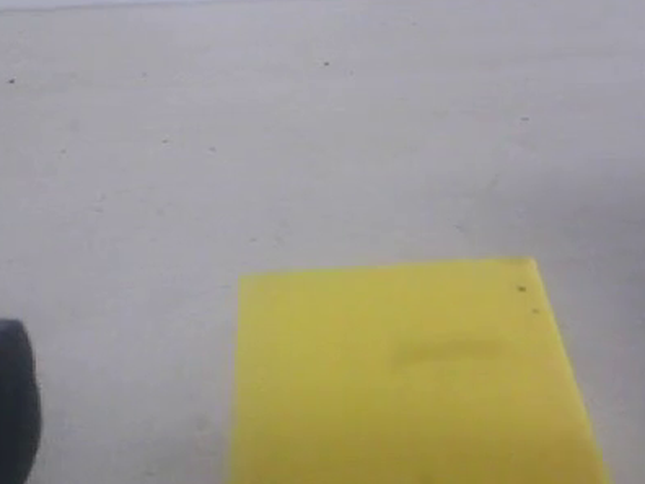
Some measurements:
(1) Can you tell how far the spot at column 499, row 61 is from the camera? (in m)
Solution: 0.320 m
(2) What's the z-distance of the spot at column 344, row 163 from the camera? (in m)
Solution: 0.280 m
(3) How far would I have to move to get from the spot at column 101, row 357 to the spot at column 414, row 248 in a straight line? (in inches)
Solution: 3.8 in
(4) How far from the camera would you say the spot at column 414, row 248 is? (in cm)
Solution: 25.0 cm
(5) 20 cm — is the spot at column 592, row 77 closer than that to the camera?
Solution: no
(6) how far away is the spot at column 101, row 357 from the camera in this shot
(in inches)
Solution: 8.9 in
